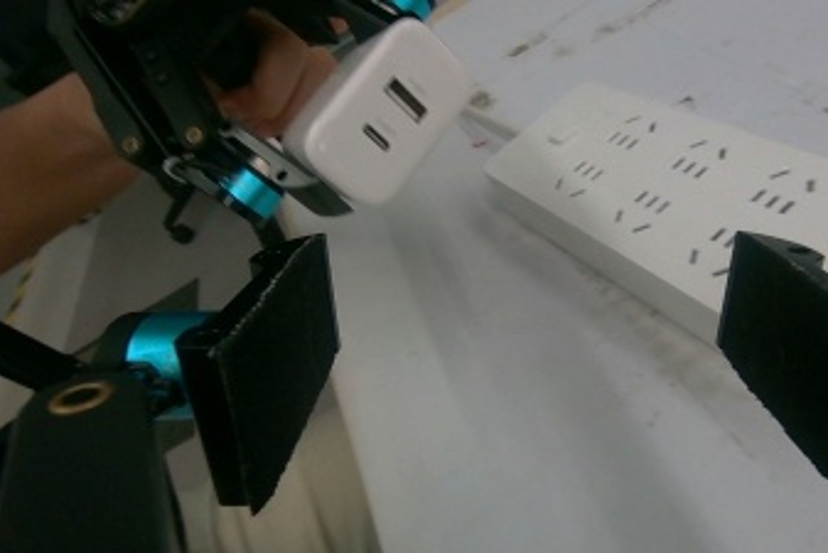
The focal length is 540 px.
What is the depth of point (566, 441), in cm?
22.1
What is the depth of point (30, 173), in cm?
30.9
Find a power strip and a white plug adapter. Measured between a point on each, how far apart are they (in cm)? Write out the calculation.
Power strip: pixel (640, 180), depth ≈ 25.2 cm
White plug adapter: pixel (369, 126), depth ≈ 13.9 cm
Gap in the image plane ≈ 10.3 cm
Depth gap = 25.2 - 13.9 = 11.3 cm
Straight-line distance = √(gap in the image plane² + depth gap²) = √(10.3² + 11.3²) = 15.3 cm
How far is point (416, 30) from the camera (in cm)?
13.8
